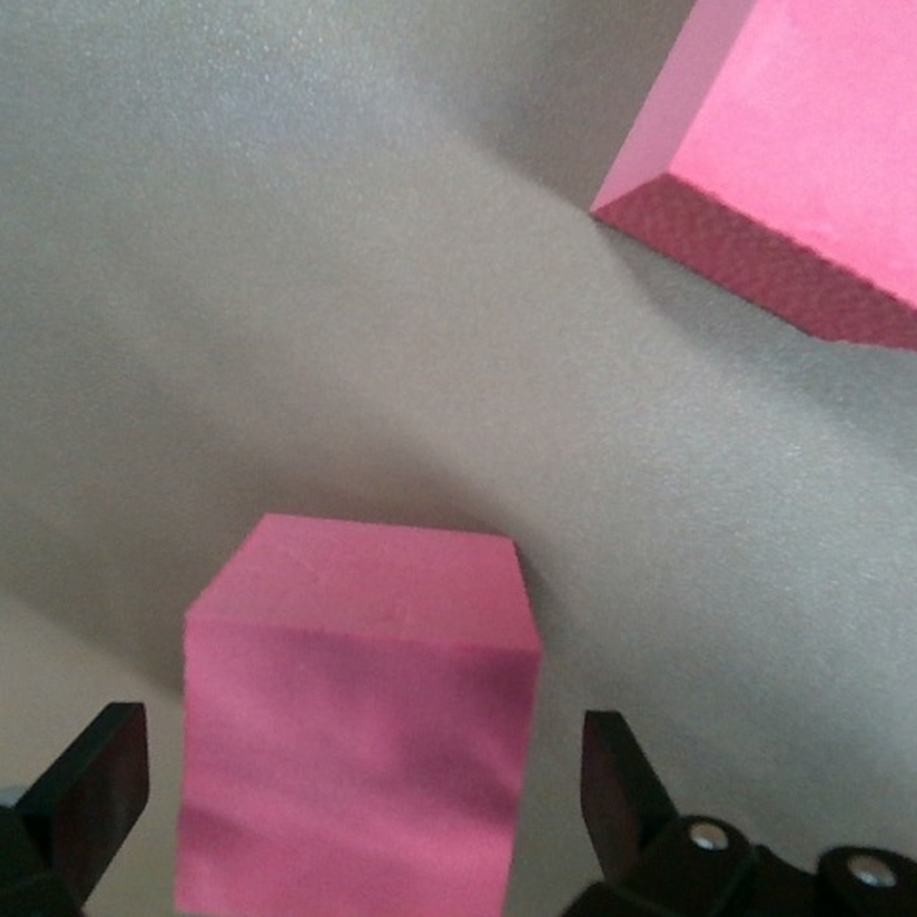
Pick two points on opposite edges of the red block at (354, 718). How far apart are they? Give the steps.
Physical span ≈ 5.7 cm
Edge pixels: (185, 713), (527, 725)
Apparent span = sqrt((527 - 185)^2 + (725 - 713)^2) = 342 px
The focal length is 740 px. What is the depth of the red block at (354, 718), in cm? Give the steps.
Distance = focal length * physical span / apparent span = 740 * 5.7 / 342 = 12.3 cm
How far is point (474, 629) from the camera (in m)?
0.126
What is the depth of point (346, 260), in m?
0.164
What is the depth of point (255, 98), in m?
0.157
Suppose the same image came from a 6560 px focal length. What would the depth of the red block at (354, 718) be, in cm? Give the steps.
Distance = focal length * physical span / apparent span = 6560 * 5.7 / 342 = 109.3 cm
